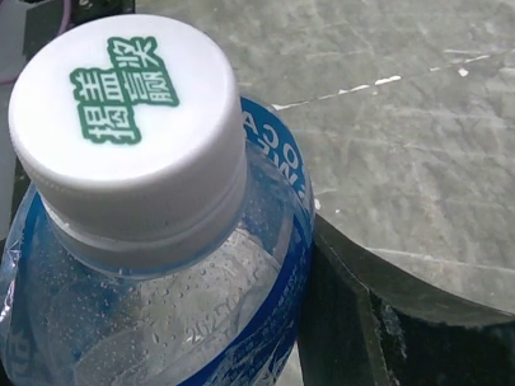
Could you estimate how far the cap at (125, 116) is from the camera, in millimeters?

58 millimeters, roughly.

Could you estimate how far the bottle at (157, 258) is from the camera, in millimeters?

69 millimeters, roughly.

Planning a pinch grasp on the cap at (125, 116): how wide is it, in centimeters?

Somewhere near 2.6 centimeters.

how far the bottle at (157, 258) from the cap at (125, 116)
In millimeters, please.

About 22 millimeters.

